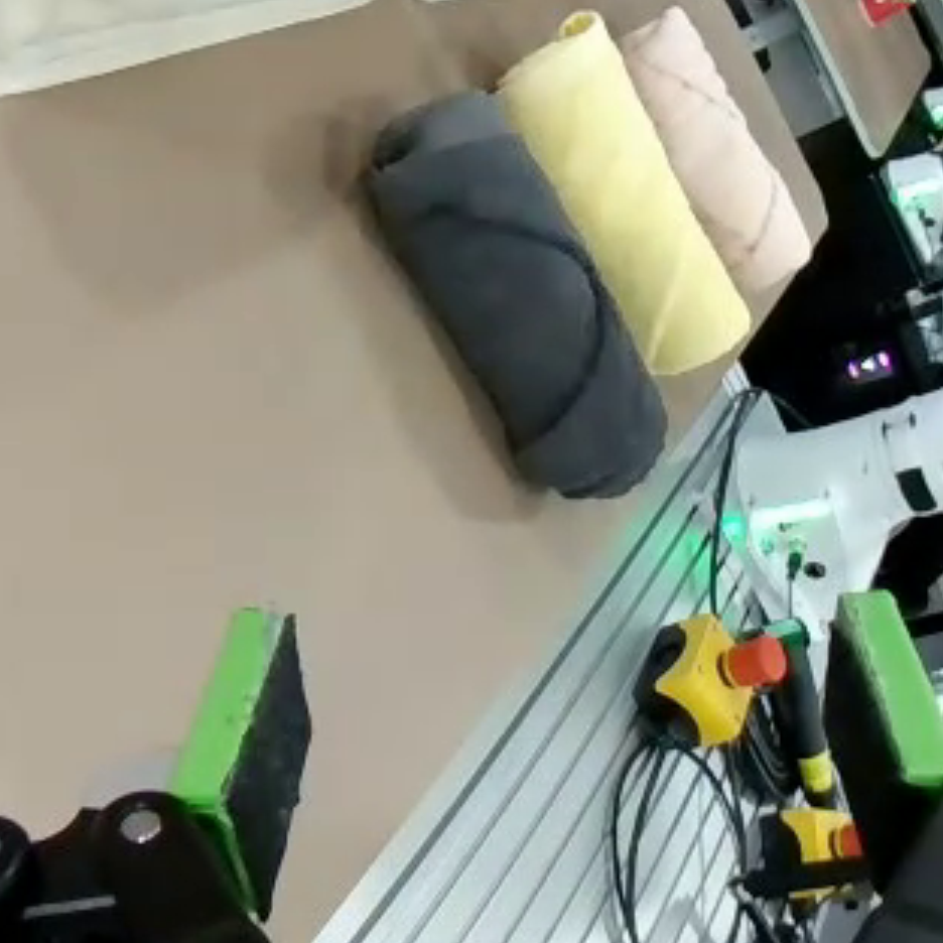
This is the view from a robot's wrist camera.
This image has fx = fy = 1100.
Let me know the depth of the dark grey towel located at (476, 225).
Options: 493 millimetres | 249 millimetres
493 millimetres

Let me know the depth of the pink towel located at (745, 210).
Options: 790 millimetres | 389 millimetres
790 millimetres

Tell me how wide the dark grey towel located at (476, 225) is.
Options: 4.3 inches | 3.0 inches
3.0 inches

